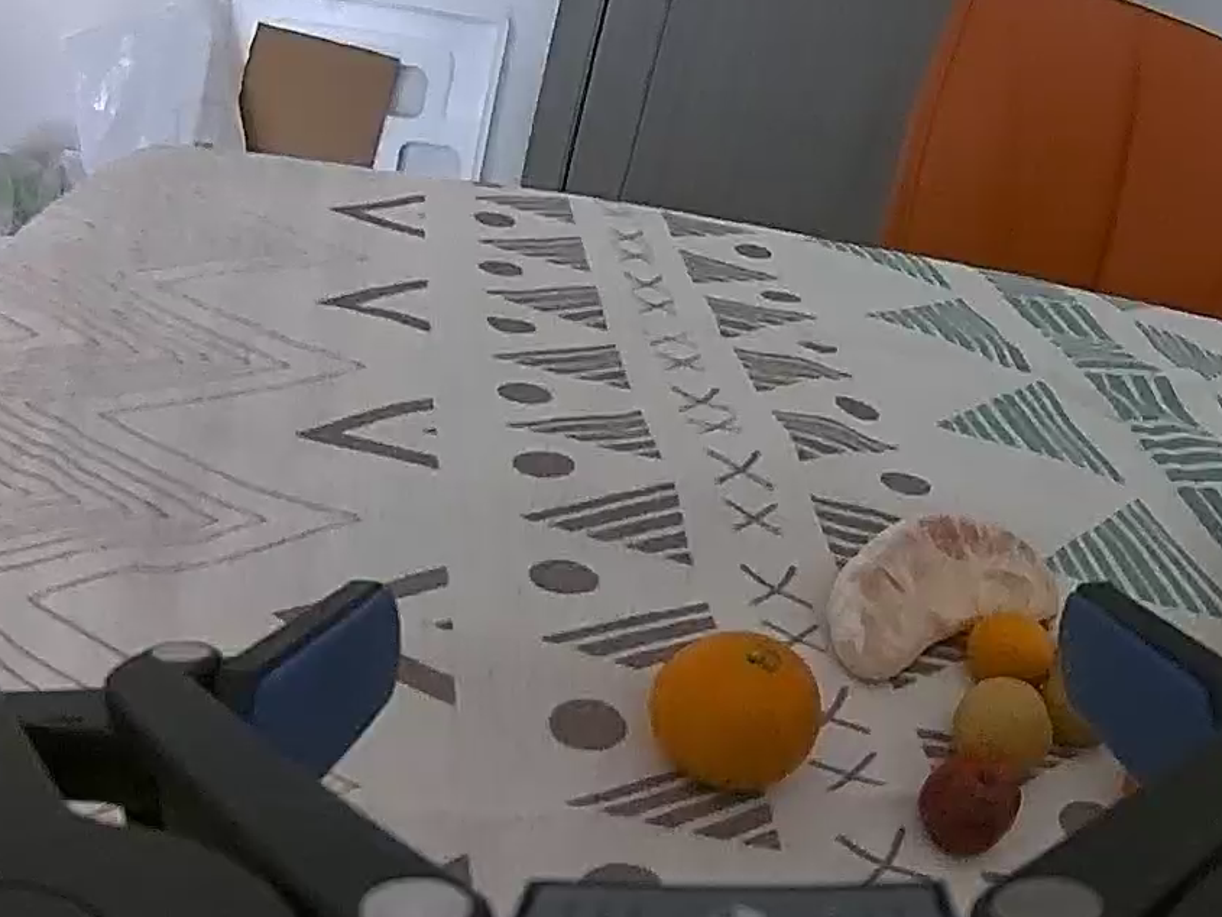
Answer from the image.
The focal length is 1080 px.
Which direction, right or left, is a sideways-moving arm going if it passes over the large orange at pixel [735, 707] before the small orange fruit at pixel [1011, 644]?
right
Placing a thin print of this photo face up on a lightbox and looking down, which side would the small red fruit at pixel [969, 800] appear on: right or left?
right
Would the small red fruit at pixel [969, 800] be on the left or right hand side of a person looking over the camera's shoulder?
right
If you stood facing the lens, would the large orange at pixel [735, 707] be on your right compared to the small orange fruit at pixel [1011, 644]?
yes
